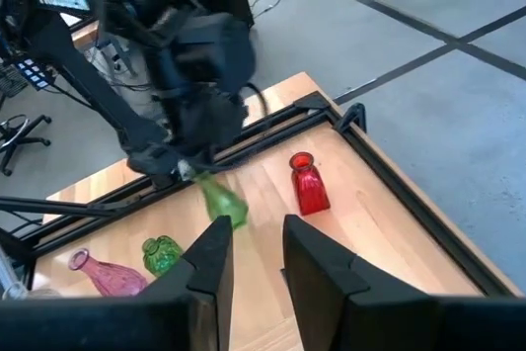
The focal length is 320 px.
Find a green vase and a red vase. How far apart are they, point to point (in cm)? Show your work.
Green vase: at (162, 250), depth ≈ 53.9 cm
Red vase: at (309, 188), depth ≈ 51.2 cm
Offset across the image ≈ 26.2 cm
Depth offset = 53.9 − 51.2 = 2.7 cm
Distance = √(offset across the image² + depth offset²) = √(26.2² + 2.7²) = 26.3 cm
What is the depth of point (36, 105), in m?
3.37
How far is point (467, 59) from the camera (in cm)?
176.1
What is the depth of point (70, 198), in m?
0.80
